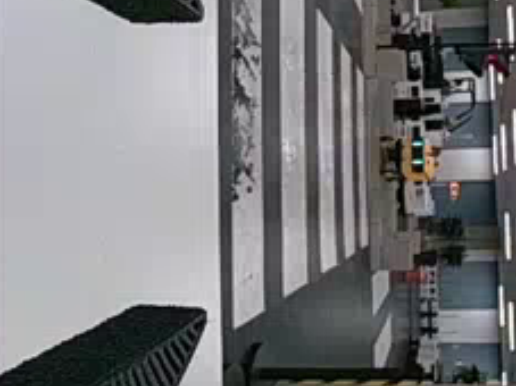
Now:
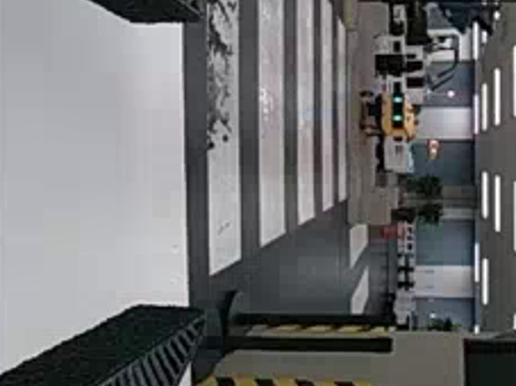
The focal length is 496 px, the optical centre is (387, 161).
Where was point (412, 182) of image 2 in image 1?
[434, 225]
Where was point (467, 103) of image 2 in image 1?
[485, 144]
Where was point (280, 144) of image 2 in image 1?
[302, 192]
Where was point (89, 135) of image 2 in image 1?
[132, 219]
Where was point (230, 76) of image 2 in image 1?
[254, 127]
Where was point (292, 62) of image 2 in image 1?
[313, 111]
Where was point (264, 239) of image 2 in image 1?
[287, 290]
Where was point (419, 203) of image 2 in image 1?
[441, 246]
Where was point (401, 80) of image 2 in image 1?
[419, 124]
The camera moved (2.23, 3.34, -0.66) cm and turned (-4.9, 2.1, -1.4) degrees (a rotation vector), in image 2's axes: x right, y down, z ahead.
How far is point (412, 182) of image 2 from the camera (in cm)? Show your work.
Match in image 1: (434, 225)
Lens distortion: small
Without the rotation = (434, 225) rotated by (4.9, -2.1, 1.4) degrees = (414, 183)
Shift in x = 414 - 412 = 2 px, too small to triangulate
Estimated depth ≈ 1081.8 cm
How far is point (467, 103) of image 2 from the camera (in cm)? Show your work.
Match in image 1: (485, 144)
Lens distortion: small
Without the rotation = (485, 144) rotated by (4.9, -2.1, 1.4) degrees = (468, 104)
Shift in x = 468 - 467 = 1 px, too small to triangulate
Estimated depth ≈ 1052.5 cm
